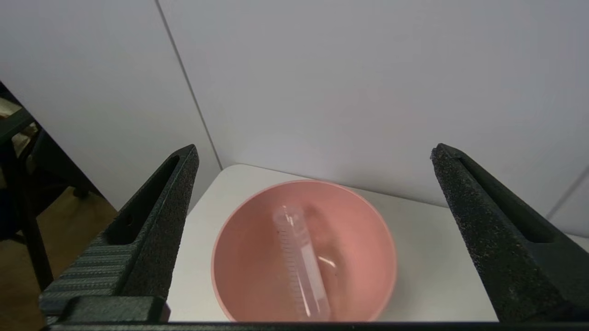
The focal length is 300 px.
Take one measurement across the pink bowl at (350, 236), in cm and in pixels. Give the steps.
Physical size ≈ 15.0 cm
Edges: (213, 251), (395, 250)
Apparent size = √((395 - 213)² + (251 - 250)²) = 182 px
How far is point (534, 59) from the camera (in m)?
0.213
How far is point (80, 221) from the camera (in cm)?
143.2
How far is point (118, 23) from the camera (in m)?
0.319
